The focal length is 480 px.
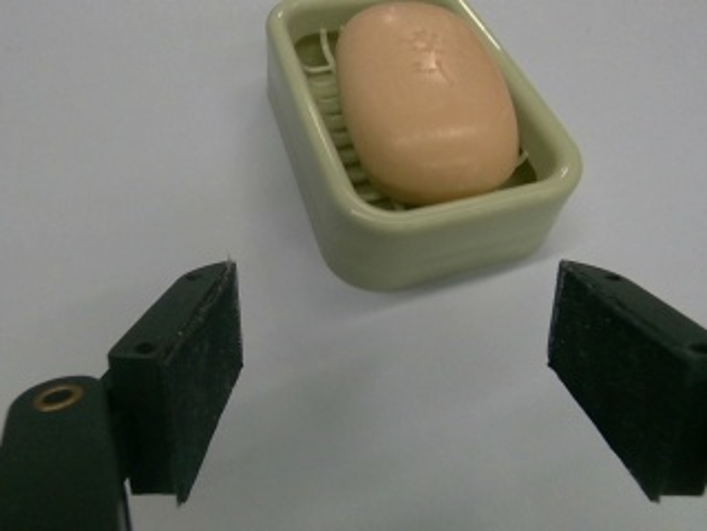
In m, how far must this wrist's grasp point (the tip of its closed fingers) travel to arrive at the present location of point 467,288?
0.058

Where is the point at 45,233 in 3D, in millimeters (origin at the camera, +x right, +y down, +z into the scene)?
(-107, -11, 163)

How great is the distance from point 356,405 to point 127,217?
0.104 meters

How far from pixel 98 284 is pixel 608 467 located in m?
0.164

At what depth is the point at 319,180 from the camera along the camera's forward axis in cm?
15.0

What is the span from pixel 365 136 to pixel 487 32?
0.080 meters

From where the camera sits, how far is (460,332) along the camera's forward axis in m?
0.154

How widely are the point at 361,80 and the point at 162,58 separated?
0.113 m

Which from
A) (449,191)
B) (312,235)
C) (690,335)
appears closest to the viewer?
(690,335)

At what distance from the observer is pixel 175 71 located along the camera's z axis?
0.693 feet

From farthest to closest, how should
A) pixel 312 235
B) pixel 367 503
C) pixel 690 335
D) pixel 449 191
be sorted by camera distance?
pixel 312 235
pixel 449 191
pixel 367 503
pixel 690 335

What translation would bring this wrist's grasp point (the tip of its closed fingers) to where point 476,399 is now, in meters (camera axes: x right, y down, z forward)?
(0.029, 0.032, 0.029)

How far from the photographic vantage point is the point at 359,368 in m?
0.145

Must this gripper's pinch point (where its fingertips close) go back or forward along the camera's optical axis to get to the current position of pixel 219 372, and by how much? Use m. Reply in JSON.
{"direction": "back", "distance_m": 0.029}

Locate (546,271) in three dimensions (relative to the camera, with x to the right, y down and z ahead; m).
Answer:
(0.067, 0.002, 0.169)

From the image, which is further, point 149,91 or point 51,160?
point 149,91

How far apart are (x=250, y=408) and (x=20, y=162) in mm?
132

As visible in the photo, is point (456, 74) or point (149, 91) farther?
point (149, 91)

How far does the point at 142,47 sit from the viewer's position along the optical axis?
0.219 metres

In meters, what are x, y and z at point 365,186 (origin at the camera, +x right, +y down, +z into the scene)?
(0.004, -0.026, 0.157)

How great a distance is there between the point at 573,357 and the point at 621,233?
0.109 meters

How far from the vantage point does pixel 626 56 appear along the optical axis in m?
0.239

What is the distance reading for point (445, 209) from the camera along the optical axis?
5.48 inches

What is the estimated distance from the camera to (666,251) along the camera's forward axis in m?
0.177

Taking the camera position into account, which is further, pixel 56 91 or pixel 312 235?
pixel 56 91

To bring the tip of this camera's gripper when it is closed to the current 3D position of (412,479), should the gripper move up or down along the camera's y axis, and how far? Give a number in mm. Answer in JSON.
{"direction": "down", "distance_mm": 50}

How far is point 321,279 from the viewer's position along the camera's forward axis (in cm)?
16.1
